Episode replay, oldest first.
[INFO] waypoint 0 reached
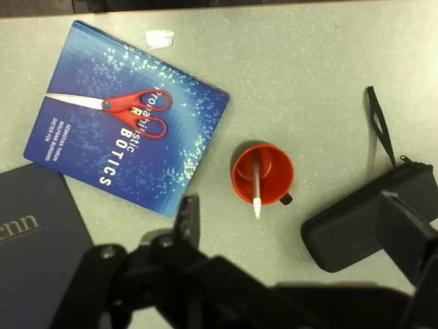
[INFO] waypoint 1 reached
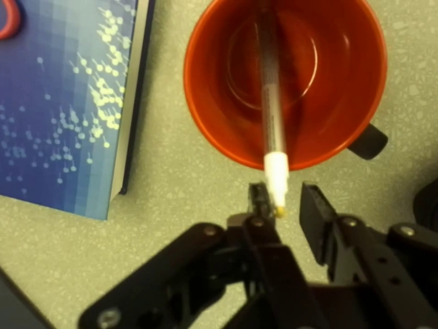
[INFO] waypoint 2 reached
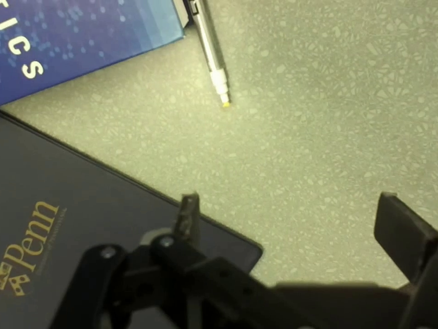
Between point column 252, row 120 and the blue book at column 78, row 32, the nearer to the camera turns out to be the blue book at column 78, row 32.
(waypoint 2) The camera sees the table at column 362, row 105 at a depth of 0.25 metres.
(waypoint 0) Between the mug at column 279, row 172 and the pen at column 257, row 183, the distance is 0.05 metres.
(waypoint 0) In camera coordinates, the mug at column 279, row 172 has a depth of 0.51 metres.
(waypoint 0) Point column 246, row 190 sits 0.51 metres from the camera.
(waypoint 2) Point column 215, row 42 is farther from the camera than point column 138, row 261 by 0.13 metres.
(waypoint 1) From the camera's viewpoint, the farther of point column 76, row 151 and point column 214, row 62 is point column 76, row 151.
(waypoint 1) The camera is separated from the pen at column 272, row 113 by 0.17 metres.
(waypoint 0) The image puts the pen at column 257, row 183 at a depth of 0.49 metres.
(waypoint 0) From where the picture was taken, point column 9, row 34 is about 0.47 metres away.
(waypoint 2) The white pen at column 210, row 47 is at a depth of 0.25 metres.
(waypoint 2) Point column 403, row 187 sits 0.28 metres from the camera.
